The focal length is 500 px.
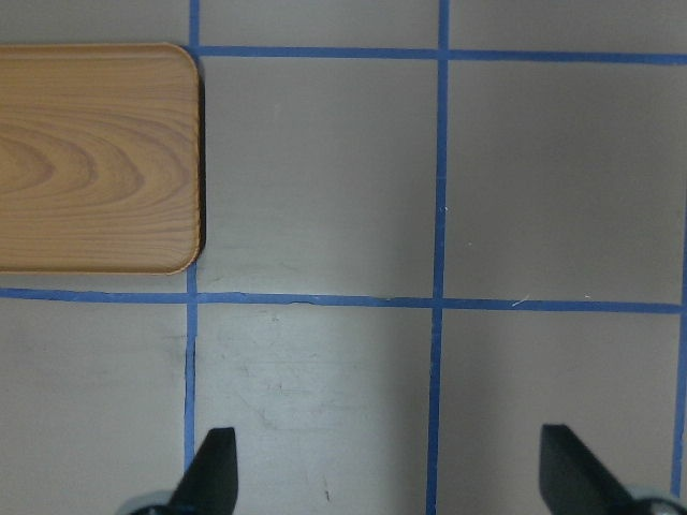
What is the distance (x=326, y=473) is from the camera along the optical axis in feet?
1.629

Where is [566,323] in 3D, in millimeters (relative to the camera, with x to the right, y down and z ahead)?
(214, 66, 488)

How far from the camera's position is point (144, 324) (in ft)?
1.622

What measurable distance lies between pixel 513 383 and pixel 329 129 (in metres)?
0.310

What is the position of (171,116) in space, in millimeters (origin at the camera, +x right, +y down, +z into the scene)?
(-173, -137, 485)

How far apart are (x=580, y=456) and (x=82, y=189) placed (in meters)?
0.499

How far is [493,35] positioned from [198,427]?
483 millimetres

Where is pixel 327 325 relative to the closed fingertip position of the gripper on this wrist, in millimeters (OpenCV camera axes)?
(-32, 10, 331)

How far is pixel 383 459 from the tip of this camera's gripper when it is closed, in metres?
0.365

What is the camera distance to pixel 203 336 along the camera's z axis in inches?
19.45

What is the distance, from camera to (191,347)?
49.4 centimetres

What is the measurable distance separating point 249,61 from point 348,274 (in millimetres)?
229

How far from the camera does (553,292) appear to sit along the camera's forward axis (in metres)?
0.487

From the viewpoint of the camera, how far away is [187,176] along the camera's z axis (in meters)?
0.487

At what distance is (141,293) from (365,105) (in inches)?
11.37

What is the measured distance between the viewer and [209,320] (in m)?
0.493

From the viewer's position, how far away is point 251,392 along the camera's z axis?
495 mm

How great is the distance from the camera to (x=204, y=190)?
494mm

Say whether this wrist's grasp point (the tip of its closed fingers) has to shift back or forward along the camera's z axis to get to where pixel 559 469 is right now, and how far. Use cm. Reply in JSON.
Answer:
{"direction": "back", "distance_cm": 2.8}

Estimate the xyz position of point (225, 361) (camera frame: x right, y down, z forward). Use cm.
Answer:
(-12.2, 10.4, 49.4)

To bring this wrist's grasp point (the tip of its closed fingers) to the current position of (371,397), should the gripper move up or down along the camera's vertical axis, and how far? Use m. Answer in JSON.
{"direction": "down", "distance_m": 0.082}

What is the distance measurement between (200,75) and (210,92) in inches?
0.78
